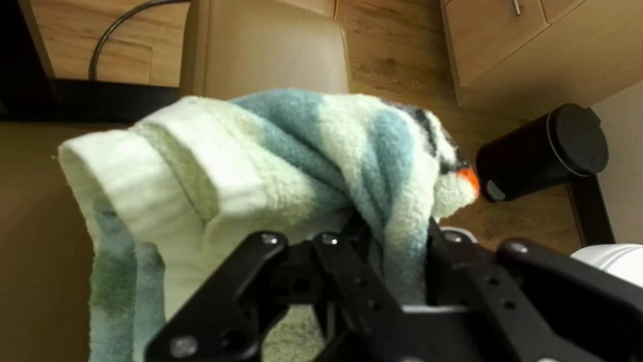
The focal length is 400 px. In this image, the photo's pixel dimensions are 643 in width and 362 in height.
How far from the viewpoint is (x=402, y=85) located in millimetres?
1245

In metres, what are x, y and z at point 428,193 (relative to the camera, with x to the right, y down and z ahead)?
(0.037, 0.004, 0.136)

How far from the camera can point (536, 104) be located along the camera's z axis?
1.360 metres

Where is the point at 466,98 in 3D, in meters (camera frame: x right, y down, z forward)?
(0.467, -0.266, 1.280)

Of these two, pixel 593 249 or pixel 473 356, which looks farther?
pixel 593 249

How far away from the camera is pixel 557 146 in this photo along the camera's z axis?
1.053m

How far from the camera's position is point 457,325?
0.093 m

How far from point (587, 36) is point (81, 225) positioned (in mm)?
1197

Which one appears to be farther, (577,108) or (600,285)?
(577,108)

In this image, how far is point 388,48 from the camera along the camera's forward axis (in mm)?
1266

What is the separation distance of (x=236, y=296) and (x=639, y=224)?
1570 mm

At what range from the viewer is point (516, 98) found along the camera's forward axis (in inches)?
51.48

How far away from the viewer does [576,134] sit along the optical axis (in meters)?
1.076

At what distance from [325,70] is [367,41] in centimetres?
106.6

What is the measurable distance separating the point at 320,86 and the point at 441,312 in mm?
170

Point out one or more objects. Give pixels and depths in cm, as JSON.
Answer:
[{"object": "towel", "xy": [305, 147], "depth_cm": 15.1}]

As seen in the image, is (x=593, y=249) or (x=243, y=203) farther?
(x=593, y=249)

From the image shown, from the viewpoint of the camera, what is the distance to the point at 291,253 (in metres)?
0.129
